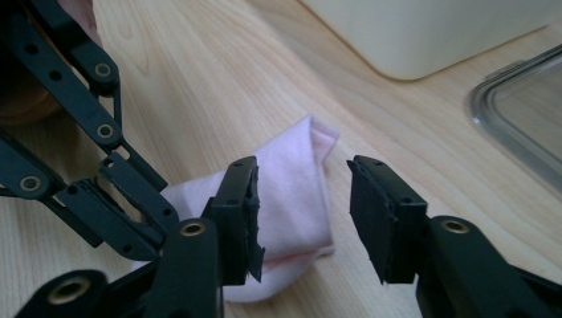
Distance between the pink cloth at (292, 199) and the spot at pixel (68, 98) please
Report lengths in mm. Roughly 85 millimetres in a straight line.
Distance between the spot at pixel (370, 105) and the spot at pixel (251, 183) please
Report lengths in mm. Roughly 135 millimetres in a straight line.
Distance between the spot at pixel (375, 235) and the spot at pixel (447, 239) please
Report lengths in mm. Roughly 19 millimetres in a straight line.
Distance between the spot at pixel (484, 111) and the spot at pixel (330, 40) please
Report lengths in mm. Roughly 119 millimetres in a straight line.
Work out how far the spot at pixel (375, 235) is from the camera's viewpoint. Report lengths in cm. The depth is 7.8 centimetres.
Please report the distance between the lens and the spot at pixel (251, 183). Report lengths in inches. It's roughly 3.2 inches from the lens.
